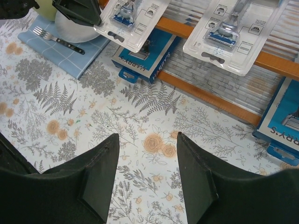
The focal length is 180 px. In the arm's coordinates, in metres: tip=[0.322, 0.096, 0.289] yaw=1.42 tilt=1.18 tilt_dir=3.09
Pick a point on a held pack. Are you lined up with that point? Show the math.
Held pack: pixel (133, 16)
Spot straight below the gripper: (178, 157)
Gap right in the image ≈ -0.051 m
Gap up in the image ≈ 0.230 m
Image right, in the arm's axes = (cos(yaw), sin(yaw)) = (cos(1.42), sin(1.42)) = (0.150, 0.989)
Image up, in the arm's axes = (-sin(yaw), cos(yaw)) = (-0.989, 0.150)
Move = gap right * image right + gap up * image up = -0.051 * (0.150, 0.989) + 0.230 * (-0.989, 0.150) = (-0.235, -0.016) m
Target = tip + move = (0.322, 0.096) + (-0.235, -0.016) = (0.087, 0.080) m
Distance to move = sqrt((-0.235)^2 + (-0.016)^2) = 0.236 m
Lined up (within 0.02 m)? 0.236 >= 0.02, so no
